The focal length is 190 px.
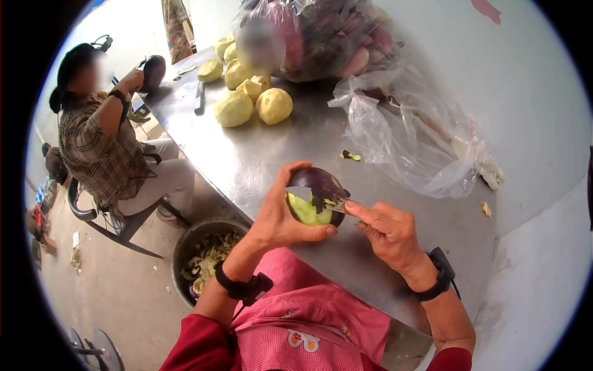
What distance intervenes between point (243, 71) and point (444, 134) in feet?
2.132

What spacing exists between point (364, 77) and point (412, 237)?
39.5 centimetres

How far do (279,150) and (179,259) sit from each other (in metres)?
0.926

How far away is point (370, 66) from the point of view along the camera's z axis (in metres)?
0.434

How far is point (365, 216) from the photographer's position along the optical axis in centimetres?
23.3

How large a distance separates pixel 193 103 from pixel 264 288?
54.6 centimetres

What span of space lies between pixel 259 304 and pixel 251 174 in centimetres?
30.5

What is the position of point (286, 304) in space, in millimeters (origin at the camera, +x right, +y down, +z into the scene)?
(-65, 274, 389)

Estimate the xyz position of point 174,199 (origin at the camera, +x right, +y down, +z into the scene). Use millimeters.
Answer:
(-718, 55, 788)

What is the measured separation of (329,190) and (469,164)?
437 mm

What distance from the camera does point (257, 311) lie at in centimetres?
36.7

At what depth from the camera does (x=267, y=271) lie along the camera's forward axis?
1.467 ft

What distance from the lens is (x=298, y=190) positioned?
0.740ft

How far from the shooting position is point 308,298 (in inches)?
16.94

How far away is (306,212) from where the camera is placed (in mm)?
242

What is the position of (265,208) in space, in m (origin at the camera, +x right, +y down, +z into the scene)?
(-0.066, 0.027, 0.253)

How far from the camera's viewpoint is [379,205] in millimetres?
257

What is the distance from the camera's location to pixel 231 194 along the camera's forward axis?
327 millimetres
